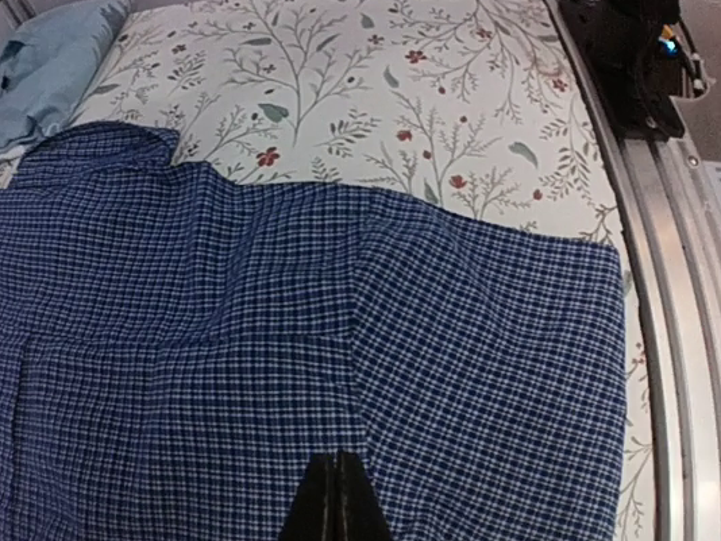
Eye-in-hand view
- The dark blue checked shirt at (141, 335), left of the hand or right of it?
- Should be left.
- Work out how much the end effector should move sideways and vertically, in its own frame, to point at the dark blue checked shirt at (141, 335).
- You'd move 5 inches to the left and 3 inches down.
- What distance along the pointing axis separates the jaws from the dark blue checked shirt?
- Looks like 6 inches.
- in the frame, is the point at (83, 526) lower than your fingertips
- Yes.
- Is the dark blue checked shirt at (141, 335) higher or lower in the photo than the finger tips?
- In the photo, the dark blue checked shirt at (141, 335) appears higher than the finger tips.
